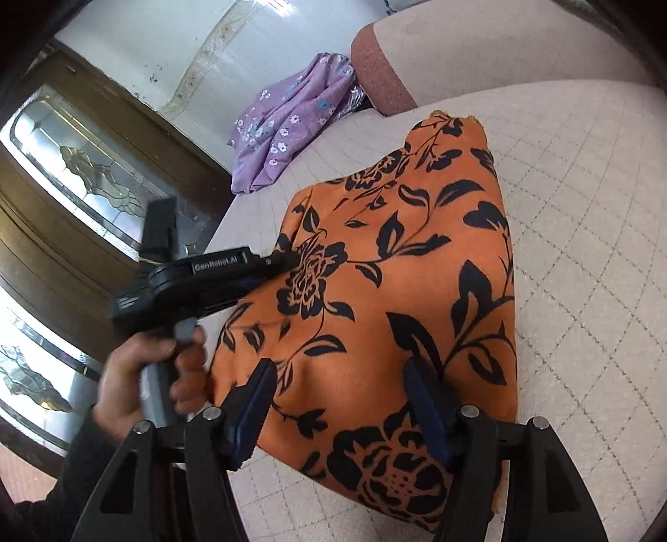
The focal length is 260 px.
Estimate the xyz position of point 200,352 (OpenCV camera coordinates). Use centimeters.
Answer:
(-10.4, 4.6, 17.3)

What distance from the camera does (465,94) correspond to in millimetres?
326

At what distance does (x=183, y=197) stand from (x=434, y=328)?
1138 mm

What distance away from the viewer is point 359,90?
437 millimetres

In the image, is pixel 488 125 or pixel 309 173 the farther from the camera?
pixel 309 173

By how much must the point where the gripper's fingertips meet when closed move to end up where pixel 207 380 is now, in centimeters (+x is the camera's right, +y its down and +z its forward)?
(-10.4, 3.5, 4.9)

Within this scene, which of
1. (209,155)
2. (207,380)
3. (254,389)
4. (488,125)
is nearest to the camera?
(254,389)

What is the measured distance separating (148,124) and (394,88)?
3.464 feet

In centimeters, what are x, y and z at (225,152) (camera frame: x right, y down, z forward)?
(-48.7, -60.4, 93.6)

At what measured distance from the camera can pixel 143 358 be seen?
0.461ft

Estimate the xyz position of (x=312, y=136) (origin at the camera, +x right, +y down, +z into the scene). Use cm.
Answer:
(-5.5, -35.1, 51.0)

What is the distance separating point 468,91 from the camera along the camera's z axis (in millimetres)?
321

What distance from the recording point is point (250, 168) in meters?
0.563

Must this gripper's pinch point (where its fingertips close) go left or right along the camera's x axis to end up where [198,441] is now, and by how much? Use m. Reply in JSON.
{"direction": "left", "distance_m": 0.041}

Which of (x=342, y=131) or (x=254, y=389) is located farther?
(x=342, y=131)

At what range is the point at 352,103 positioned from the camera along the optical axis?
18.29 inches

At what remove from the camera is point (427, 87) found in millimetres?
352

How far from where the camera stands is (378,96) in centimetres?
40.8

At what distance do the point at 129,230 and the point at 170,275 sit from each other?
3.392 ft

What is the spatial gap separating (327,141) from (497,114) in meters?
0.365

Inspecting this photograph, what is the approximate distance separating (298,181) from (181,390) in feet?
1.382

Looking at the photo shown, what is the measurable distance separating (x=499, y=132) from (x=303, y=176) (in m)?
0.352

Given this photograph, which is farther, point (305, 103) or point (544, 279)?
point (305, 103)

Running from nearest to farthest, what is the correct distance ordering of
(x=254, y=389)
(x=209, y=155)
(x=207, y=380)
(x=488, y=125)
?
(x=254, y=389) < (x=207, y=380) < (x=488, y=125) < (x=209, y=155)

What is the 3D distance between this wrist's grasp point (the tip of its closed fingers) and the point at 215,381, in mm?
110

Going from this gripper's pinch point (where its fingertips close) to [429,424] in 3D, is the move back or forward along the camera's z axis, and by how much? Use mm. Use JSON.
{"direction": "back", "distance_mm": 51}

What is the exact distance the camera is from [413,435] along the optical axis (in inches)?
4.05
